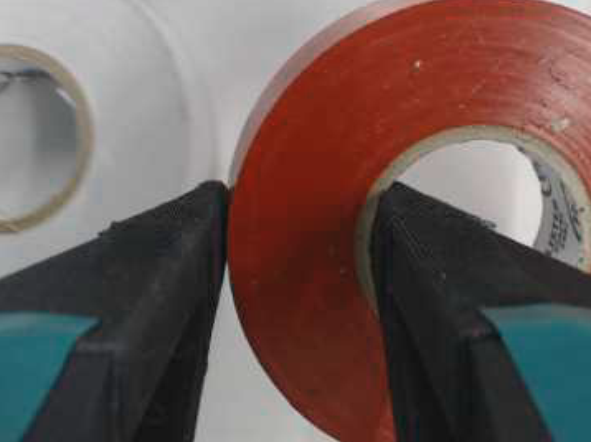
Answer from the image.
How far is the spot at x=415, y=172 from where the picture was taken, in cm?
21.0 cm
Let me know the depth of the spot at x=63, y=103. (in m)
0.219 m
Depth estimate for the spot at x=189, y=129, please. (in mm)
198 mm
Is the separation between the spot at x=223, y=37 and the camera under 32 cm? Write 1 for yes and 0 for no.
1
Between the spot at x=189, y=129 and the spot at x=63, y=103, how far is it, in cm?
3.6 cm
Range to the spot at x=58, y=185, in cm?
21.8 cm
